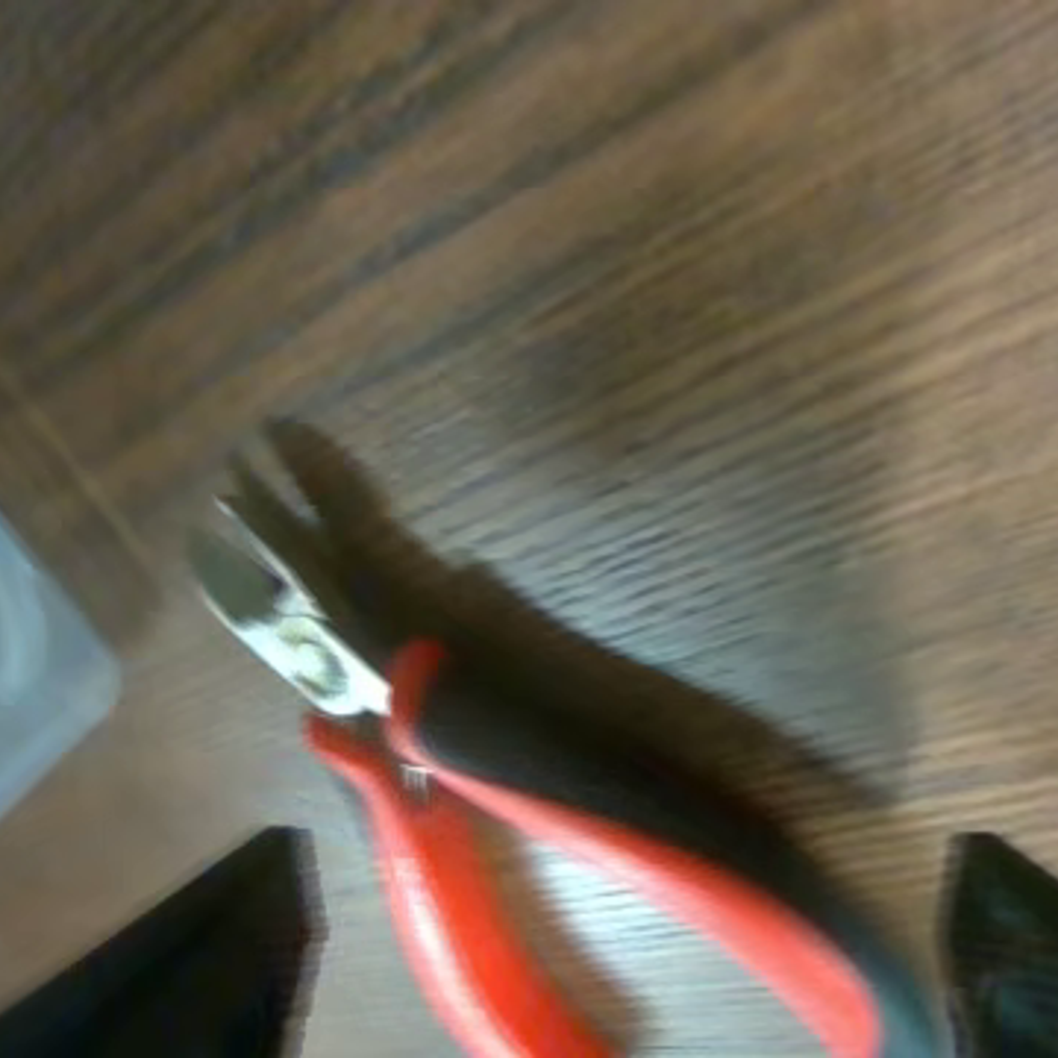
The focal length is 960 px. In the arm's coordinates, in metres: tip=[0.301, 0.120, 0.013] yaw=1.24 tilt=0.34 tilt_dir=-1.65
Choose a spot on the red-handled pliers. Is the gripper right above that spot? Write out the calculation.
Red-handled pliers: at (439, 750)
Where the gripper would land: (680, 730)
Offset right in the image ≈ -0.025 m
Offset up in the image ≈ 0.000 m
Image right, in the arm's axes = (cos(yaw), sin(yaw)) = (cos(1.24), sin(1.24)) = (0.325, 0.946)
Image up, in the arm's axes = (-sin(yaw), cos(yaw)) = (-0.946, 0.325)
Move = offset right * image right + offset up * image up = -0.025 * (0.325, 0.946) + 0.000 * (-0.946, 0.325) = (-0.008, -0.024) m
Goal = tip + move = (0.301, 0.120) + (-0.008, -0.024) = (0.293, 0.096) m
Length of the move = sqrt((-0.008)^2 + (-0.024)^2) = 0.025 m
Lined up (within 0.02 m)? 0.025 >= 0.02, so no
